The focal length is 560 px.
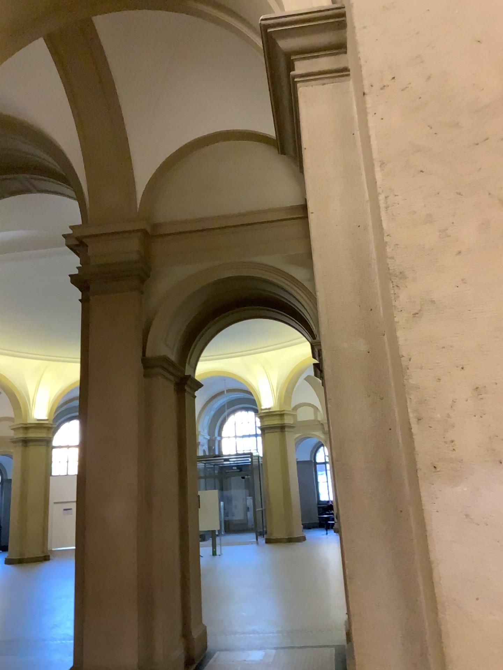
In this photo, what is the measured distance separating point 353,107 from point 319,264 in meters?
0.51

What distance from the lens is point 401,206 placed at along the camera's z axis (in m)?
1.47

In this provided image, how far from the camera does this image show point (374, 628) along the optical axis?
140 centimetres

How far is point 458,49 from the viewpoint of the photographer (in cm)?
157

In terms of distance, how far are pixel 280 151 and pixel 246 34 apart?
0.42 metres

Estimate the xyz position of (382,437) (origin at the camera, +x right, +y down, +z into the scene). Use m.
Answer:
(0.35, 0.29, 1.49)

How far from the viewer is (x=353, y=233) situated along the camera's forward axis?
1.66 m

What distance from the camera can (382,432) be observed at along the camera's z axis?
150cm

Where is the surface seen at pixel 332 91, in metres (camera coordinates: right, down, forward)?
(0.27, -0.76, 1.80)

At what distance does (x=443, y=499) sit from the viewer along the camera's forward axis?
1.27 m

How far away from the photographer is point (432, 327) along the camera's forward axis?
4.49ft

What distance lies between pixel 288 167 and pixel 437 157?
748 mm

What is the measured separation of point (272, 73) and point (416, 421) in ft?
4.24

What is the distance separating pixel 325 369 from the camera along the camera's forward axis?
156 centimetres

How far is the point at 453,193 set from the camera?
1452 millimetres

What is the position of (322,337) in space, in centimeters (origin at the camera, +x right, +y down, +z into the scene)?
(21, 3, 162)

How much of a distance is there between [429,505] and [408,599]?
0.82 ft

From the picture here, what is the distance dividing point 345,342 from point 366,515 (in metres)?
0.47
